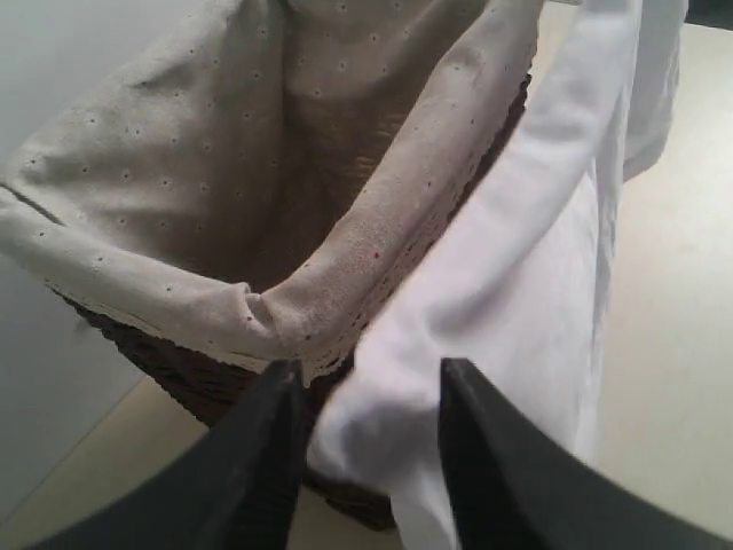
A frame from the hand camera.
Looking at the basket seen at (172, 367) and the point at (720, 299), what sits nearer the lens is the basket seen at (172, 367).
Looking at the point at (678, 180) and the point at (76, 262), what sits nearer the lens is the point at (76, 262).
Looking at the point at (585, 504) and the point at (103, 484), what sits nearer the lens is the point at (585, 504).
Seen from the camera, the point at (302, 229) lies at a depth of 0.60 m.
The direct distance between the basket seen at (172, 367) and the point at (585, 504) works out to 0.35 m.
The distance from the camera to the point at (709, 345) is 0.56 m.
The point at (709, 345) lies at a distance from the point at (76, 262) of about 0.56 m.
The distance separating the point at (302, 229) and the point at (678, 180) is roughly 0.46 m.
